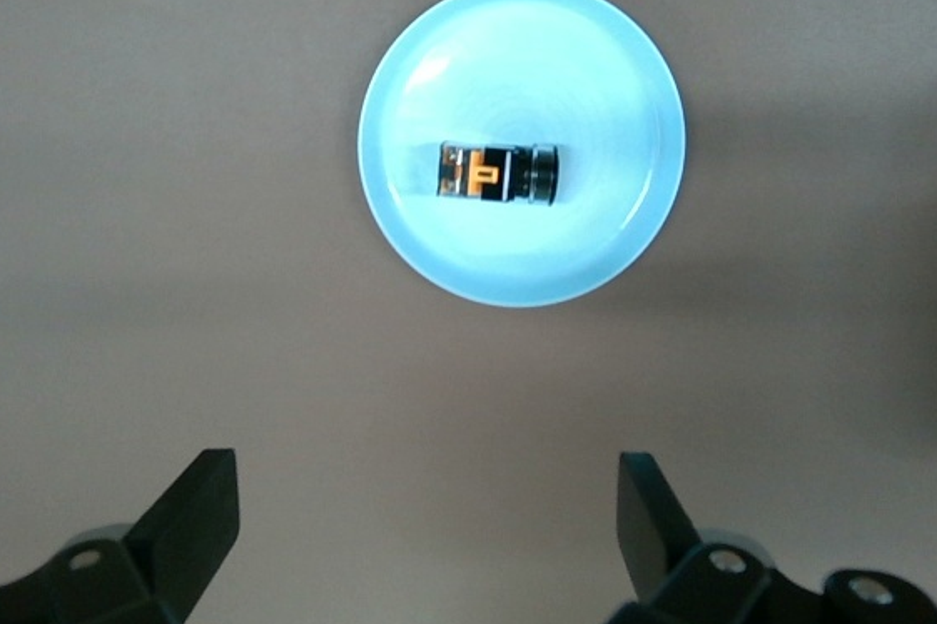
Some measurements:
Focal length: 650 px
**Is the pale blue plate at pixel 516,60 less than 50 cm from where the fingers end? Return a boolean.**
true

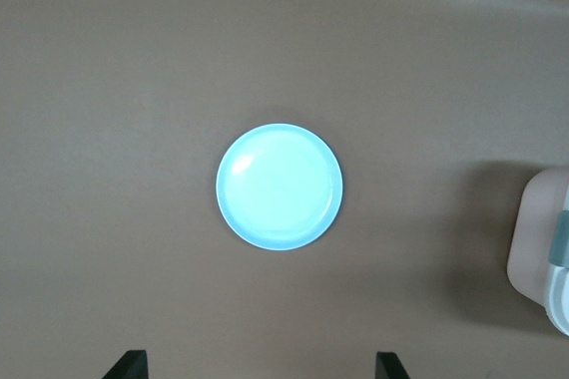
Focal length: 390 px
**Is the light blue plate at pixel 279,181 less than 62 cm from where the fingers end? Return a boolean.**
true

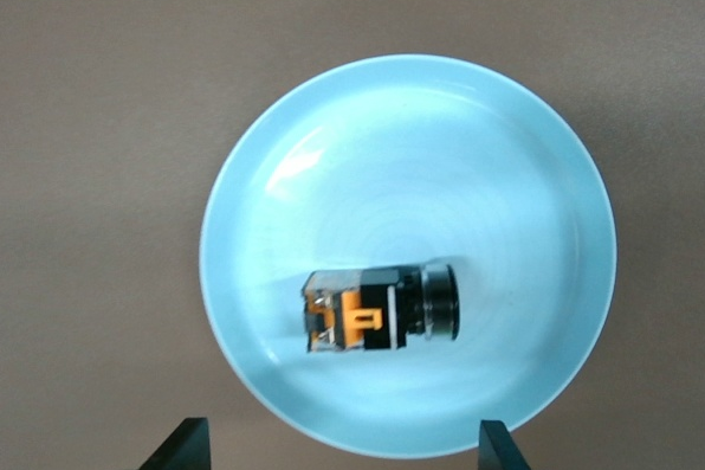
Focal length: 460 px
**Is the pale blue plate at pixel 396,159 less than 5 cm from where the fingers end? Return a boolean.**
false

